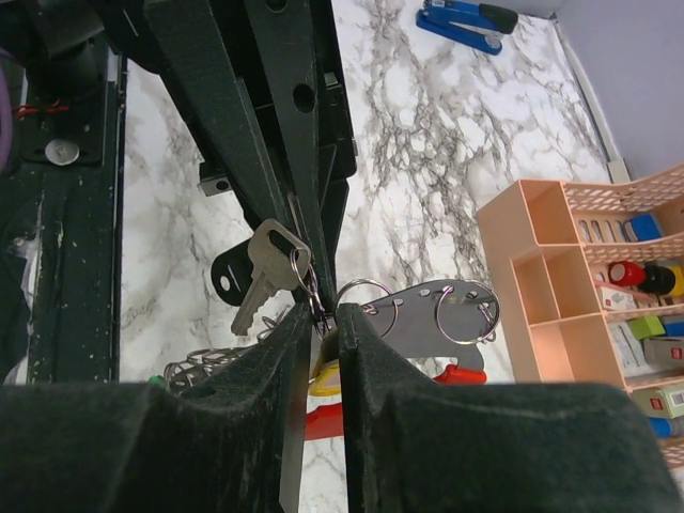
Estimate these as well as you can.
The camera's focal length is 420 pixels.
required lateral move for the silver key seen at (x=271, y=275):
Left
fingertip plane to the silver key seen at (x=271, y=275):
0.012 m
